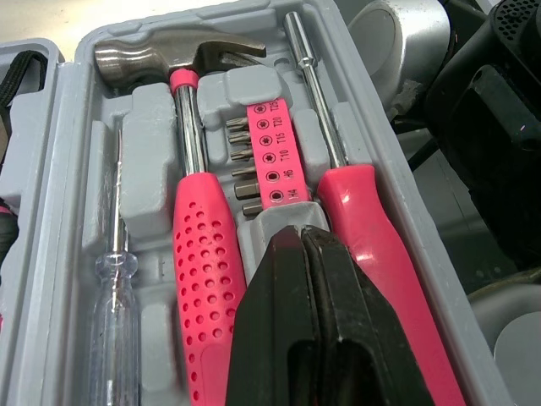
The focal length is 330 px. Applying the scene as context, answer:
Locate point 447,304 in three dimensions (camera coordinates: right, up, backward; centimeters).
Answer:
(4.6, -2.7, -8.9)

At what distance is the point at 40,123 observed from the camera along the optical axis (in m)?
0.12

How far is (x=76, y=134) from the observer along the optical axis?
0.12m

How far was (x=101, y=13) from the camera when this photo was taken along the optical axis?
0.582 feet

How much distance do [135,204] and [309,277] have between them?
0.07 meters

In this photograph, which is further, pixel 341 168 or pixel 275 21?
pixel 275 21

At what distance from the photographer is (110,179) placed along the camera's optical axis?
11.9 centimetres

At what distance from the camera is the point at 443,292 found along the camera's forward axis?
90 millimetres

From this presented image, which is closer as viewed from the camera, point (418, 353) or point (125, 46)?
point (418, 353)

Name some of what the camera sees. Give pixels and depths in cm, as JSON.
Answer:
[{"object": "hammer", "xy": [195, 211], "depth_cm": 10.5}]

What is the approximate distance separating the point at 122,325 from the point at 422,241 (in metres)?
0.09

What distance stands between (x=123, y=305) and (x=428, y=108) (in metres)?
0.24

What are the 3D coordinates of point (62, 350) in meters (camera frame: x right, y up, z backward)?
(-0.058, -0.040, -0.089)

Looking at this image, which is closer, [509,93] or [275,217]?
[275,217]

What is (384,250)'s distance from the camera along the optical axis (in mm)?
96

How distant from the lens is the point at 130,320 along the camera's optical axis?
9.9 cm

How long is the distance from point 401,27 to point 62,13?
0.677 ft

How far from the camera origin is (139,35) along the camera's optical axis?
0.473 ft
